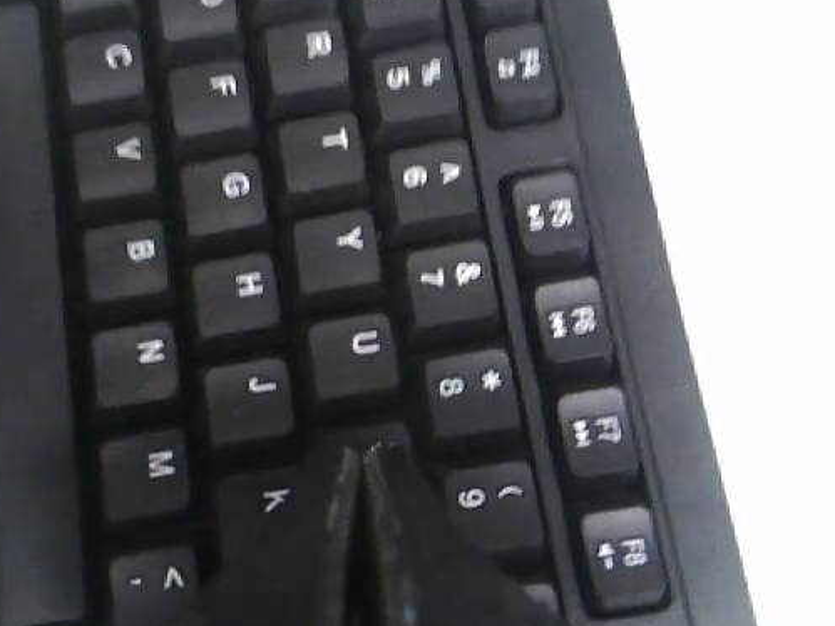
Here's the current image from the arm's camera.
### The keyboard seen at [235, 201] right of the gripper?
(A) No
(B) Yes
(A) No

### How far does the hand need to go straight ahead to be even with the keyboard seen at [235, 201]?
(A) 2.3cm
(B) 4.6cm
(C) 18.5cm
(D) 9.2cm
(B) 4.6cm

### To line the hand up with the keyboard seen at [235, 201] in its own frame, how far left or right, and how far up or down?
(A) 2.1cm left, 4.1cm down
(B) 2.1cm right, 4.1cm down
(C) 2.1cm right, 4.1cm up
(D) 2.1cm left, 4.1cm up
(D) 2.1cm left, 4.1cm up

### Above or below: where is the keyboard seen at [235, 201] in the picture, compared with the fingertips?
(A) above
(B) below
(A) above

